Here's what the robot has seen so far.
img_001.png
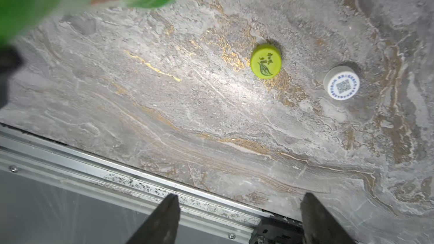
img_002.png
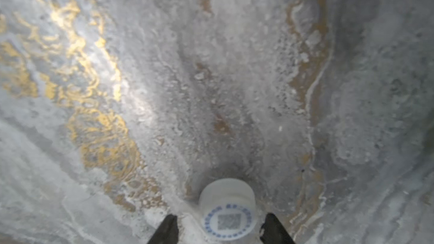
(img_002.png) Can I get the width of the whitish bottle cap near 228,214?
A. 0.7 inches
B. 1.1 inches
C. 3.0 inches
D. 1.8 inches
B. 1.1 inches
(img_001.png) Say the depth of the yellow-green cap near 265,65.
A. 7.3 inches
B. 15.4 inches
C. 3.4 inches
A. 7.3 inches
